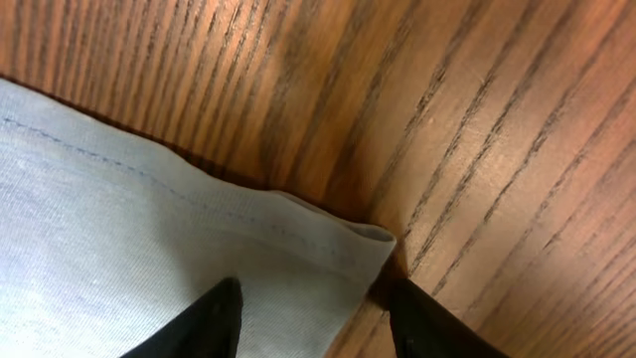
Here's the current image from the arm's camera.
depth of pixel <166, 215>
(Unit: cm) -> 8.9 cm
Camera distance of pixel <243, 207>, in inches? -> 3.4 in
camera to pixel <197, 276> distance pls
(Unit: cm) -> 9.6 cm
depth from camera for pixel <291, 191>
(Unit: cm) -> 8.6 cm
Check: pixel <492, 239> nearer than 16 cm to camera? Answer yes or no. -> yes
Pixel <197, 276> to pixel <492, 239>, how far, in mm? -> 86 mm
